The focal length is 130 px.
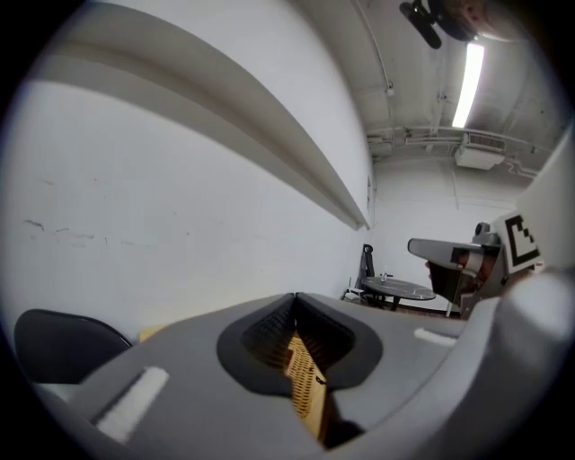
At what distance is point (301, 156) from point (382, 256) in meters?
2.555

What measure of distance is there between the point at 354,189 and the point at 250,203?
990 mm

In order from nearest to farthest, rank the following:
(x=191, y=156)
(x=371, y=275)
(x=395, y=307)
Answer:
(x=191, y=156), (x=395, y=307), (x=371, y=275)

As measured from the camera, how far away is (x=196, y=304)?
0.347 meters

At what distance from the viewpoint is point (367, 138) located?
6.448ft

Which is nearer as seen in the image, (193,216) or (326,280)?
(193,216)

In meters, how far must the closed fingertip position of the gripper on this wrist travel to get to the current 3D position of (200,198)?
0.388

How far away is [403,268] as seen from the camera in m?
2.018

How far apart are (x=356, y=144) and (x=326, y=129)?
2.826ft

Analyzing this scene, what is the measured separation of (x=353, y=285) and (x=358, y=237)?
79.1cm

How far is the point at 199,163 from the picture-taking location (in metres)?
0.335

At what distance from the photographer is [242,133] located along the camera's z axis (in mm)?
427

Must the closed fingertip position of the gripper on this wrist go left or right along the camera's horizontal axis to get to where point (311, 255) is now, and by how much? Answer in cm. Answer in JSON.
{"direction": "right", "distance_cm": 14.4}

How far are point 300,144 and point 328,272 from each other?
107.3 centimetres

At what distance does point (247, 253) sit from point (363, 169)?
1712 millimetres

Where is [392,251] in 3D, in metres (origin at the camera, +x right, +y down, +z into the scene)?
(1.967, 0.443, 2.192)

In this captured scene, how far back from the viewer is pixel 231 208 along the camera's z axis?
1.428ft

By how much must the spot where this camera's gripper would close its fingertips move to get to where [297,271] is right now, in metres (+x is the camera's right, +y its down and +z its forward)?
(0.046, 0.211, 0.678)

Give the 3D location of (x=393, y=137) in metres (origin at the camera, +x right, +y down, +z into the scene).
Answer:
(1.849, -1.619, 1.771)

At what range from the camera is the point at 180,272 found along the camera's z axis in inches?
12.35

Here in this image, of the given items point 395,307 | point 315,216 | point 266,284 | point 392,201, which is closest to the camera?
point 266,284

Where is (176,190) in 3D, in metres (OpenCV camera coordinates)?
(-0.302, -0.100, 0.296)

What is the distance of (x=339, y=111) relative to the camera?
0.781 meters

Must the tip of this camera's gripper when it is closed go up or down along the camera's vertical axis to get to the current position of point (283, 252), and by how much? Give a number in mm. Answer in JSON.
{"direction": "down", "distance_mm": 67}

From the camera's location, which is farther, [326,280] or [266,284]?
[326,280]

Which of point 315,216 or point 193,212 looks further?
point 315,216

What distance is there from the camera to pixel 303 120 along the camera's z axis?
44.0 centimetres
